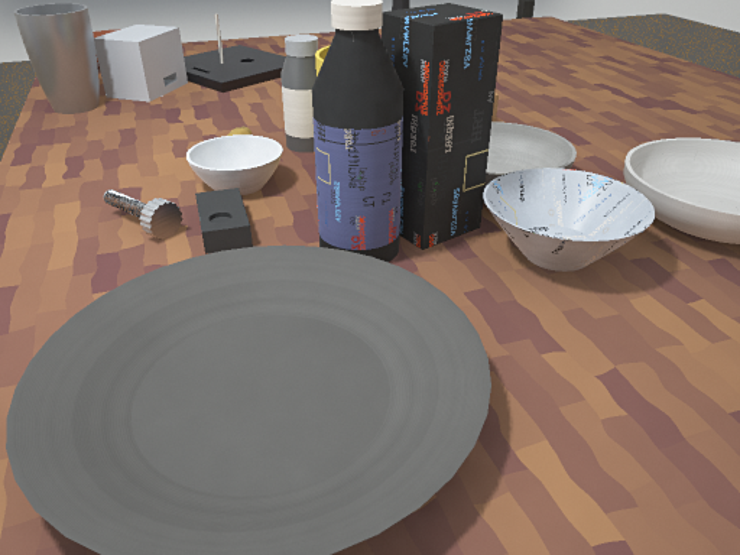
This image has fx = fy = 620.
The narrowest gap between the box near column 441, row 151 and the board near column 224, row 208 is 99 millimetres.
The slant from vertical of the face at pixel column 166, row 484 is 72 degrees.
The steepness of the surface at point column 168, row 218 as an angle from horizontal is 90 degrees.
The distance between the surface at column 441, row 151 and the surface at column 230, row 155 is 227 millimetres.
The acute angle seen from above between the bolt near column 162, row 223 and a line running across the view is 37 degrees.
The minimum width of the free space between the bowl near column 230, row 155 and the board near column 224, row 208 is 9 millimetres.
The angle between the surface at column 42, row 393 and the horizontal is 27 degrees.
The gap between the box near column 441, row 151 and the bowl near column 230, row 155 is 102 millimetres.
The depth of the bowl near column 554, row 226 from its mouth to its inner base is 34 millimetres.
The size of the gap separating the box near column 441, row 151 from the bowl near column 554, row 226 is 7 millimetres.
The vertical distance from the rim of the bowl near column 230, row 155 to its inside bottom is 29 millimetres.
